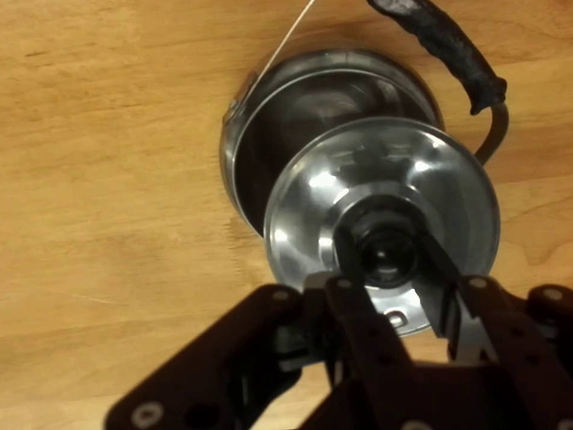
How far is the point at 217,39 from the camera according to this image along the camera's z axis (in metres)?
0.241

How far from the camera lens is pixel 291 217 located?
0.578 ft

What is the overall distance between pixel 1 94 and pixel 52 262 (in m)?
0.114

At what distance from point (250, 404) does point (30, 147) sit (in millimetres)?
236

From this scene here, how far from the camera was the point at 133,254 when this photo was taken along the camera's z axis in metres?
0.306

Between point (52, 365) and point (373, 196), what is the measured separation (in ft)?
1.030

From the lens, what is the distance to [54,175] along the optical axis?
28.0 centimetres

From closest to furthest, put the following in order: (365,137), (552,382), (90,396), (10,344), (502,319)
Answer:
(552,382) → (502,319) → (365,137) → (10,344) → (90,396)

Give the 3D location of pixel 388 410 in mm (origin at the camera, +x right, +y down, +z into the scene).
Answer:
(17, 32, 71)

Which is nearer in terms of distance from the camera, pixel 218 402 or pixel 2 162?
pixel 218 402

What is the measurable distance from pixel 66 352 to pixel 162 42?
0.821ft

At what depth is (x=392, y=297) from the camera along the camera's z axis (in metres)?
0.173

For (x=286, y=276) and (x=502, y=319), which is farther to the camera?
(x=286, y=276)

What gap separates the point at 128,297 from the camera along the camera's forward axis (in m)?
0.324

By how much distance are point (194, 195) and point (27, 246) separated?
0.121 meters

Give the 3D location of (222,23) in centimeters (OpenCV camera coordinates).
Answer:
(-3.4, -10.2, 23.7)

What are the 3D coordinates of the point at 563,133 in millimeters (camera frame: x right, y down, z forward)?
(170, -50, 262)

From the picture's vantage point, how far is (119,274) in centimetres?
31.4

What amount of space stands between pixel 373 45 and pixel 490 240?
127 mm

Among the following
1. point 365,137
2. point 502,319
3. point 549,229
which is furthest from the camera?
point 549,229

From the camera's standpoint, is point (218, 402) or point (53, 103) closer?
point (218, 402)

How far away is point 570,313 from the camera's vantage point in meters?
0.109

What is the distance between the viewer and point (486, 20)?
0.767 feet
